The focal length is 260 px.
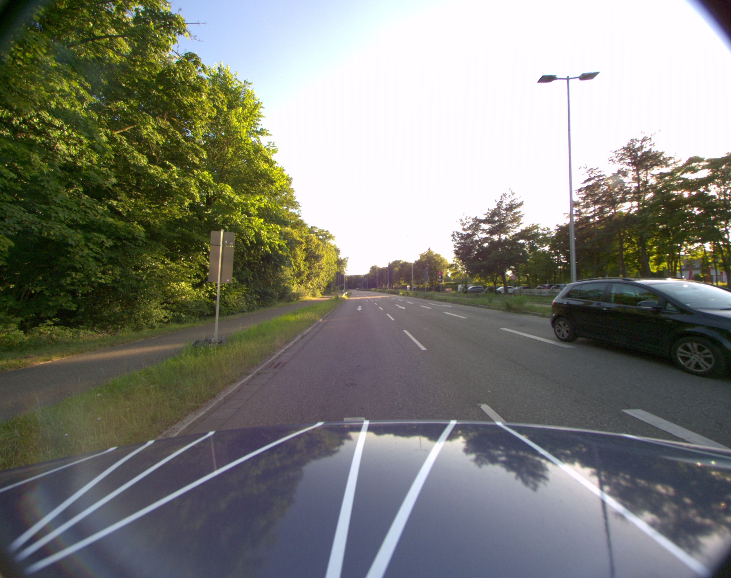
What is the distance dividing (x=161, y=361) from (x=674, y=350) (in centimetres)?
997

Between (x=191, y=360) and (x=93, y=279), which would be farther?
(x=93, y=279)

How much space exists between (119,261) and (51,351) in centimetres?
296

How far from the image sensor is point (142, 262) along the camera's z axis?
8.20m

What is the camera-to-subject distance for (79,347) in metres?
7.13

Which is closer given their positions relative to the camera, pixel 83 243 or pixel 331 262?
pixel 83 243

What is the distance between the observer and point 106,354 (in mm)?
6424

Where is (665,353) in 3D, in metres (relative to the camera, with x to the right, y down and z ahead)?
(5.10, 1.09, 4.32)

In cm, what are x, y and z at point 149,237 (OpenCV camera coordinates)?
(-822, -196, 990)

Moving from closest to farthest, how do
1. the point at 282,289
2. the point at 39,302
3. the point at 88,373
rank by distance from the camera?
the point at 88,373, the point at 39,302, the point at 282,289

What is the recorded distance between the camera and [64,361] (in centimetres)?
563

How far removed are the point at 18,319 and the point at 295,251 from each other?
71.6ft

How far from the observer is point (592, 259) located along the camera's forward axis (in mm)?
44188

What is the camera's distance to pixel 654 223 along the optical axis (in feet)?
97.9

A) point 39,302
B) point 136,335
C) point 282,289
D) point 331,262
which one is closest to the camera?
point 39,302

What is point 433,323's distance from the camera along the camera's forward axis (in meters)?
11.4

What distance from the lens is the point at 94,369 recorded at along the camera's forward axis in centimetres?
531

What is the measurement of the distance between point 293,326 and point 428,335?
5175 millimetres

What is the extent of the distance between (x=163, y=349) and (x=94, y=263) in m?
3.77

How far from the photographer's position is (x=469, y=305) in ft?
62.4

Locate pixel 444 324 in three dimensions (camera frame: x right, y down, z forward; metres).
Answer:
(3.40, 1.53, 10.94)

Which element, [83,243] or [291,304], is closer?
[83,243]

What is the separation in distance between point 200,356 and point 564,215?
56371mm
